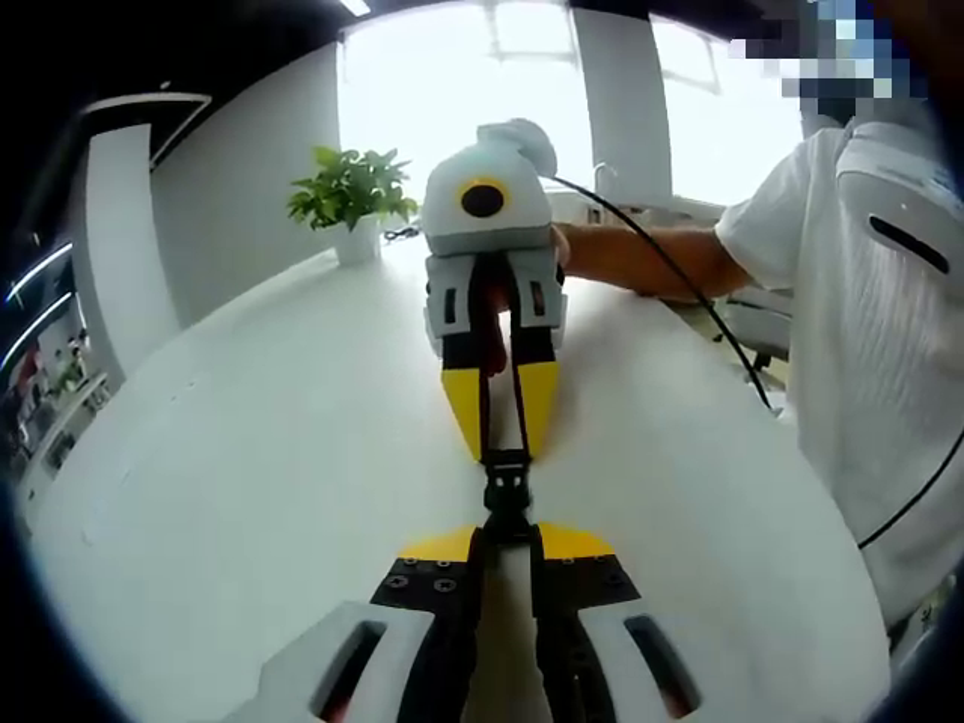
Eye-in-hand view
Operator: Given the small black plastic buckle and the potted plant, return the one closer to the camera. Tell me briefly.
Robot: Going with the small black plastic buckle.
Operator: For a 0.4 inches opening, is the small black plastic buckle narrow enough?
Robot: no
